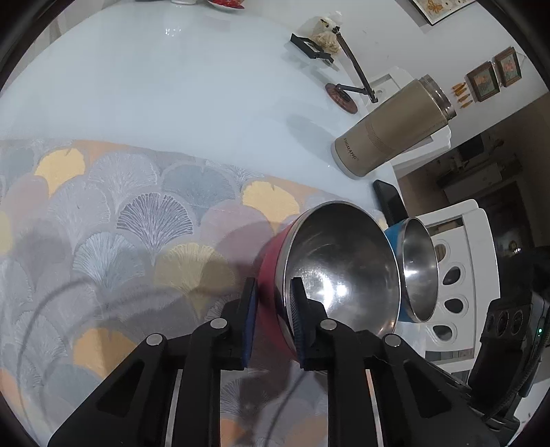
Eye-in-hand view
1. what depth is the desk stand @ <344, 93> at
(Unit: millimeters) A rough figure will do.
368 mm
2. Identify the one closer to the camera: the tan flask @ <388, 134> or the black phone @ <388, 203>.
The tan flask
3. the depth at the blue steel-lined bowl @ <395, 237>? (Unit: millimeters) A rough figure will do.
172 mm
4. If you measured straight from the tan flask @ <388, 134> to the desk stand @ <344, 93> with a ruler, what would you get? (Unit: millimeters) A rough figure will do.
241 mm
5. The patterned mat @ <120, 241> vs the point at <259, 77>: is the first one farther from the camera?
No
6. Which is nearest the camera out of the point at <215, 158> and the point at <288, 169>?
The point at <215, 158>
